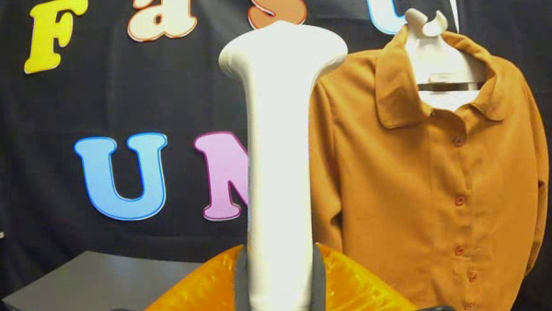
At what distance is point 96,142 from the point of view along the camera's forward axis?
84.4 cm

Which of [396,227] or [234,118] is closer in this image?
[396,227]

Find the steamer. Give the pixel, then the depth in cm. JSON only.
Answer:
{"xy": [280, 144], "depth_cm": 13.7}

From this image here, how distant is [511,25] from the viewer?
2.395ft

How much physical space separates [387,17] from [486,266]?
988 mm

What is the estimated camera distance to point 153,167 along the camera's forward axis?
2.916 feet

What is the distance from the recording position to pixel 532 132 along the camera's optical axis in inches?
15.44

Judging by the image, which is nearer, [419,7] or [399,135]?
[399,135]

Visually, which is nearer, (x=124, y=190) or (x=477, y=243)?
(x=477, y=243)

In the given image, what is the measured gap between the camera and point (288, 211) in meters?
0.128

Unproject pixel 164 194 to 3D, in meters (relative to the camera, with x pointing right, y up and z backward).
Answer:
(-0.351, -0.149, -0.902)

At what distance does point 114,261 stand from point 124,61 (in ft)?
2.253

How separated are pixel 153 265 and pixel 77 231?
0.548 meters

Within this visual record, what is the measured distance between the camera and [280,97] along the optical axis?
0.143m

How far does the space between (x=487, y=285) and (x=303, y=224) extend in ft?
1.643

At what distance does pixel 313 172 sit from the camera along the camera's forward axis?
15.47 inches

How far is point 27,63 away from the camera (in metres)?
0.758

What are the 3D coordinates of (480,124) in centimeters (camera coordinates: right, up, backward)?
(31.4, 4.4, -38.4)
